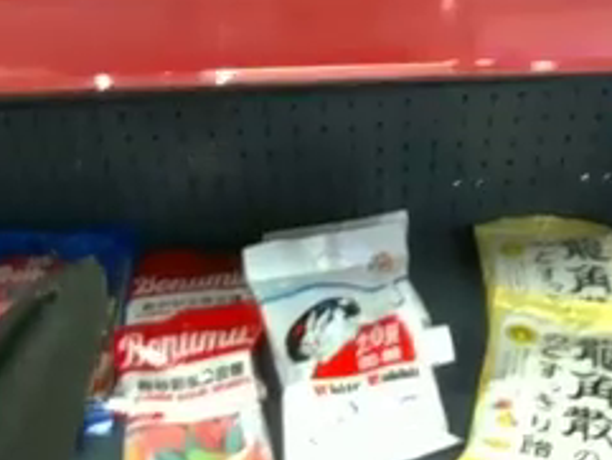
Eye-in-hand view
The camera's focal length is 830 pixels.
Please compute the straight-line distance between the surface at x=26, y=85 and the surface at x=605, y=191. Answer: 60.1 cm
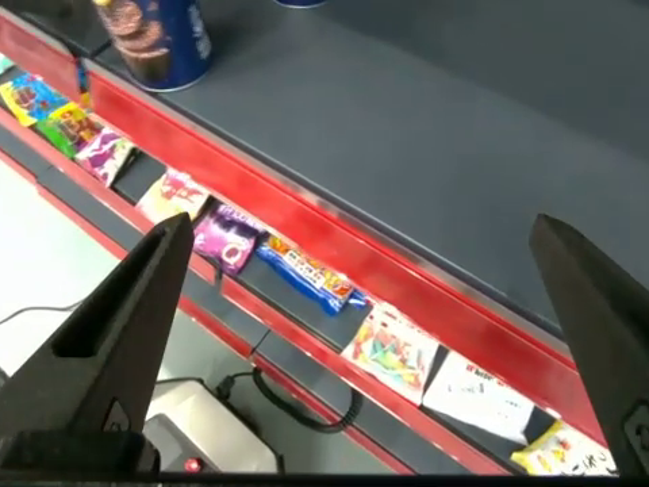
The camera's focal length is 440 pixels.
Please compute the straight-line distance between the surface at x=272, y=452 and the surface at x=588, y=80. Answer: 84.6 cm
